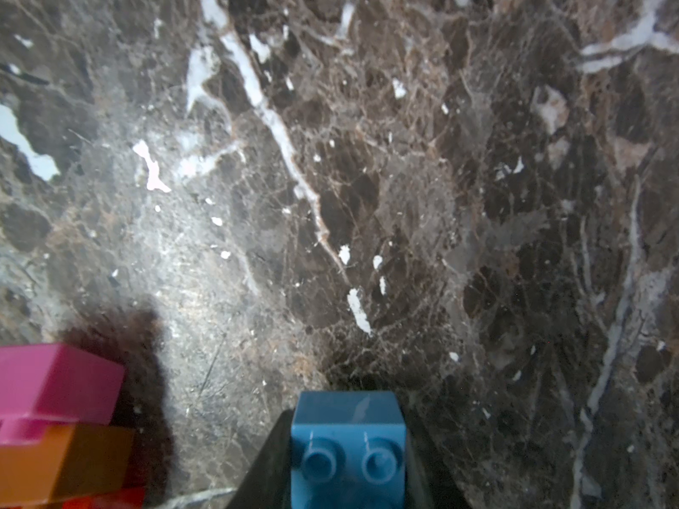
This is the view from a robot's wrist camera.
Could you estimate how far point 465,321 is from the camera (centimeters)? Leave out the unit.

11.7

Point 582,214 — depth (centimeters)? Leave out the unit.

11.4

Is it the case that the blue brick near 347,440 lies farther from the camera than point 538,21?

no

